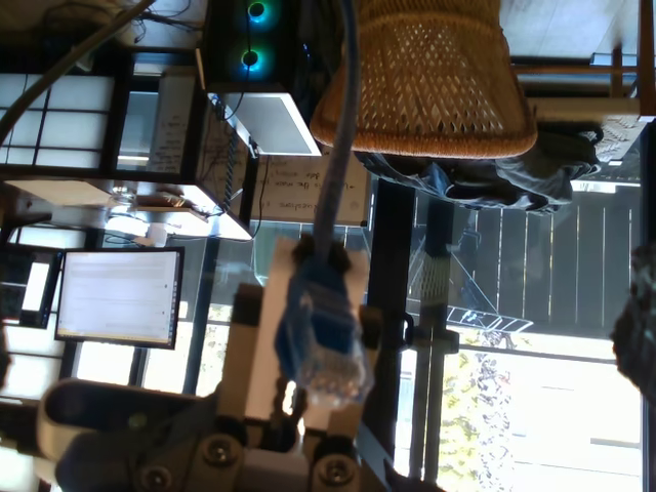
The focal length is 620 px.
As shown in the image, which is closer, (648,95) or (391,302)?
(648,95)

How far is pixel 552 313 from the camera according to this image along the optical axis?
3.047 metres

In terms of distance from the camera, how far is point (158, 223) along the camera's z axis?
201.7cm

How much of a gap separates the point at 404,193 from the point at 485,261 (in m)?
0.908

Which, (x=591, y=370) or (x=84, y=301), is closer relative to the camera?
(x=84, y=301)

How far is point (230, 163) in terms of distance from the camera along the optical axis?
2148 millimetres

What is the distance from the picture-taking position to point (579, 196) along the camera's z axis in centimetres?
314.8

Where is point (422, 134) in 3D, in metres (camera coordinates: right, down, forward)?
(0.196, -0.232, 1.257)

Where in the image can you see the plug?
(323, 328)

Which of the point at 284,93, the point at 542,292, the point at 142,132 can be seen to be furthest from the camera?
the point at 542,292

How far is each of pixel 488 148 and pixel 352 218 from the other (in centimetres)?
108.2

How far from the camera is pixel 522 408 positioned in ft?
10.231

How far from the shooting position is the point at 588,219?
3.113 metres

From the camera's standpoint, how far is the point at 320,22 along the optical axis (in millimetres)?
1922

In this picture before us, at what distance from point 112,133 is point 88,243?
0.435 meters

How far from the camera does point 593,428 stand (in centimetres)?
303.0

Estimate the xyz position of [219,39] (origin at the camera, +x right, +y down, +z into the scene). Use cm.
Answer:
(-27.4, -54.7, 162.8)

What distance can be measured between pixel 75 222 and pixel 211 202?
0.707 meters
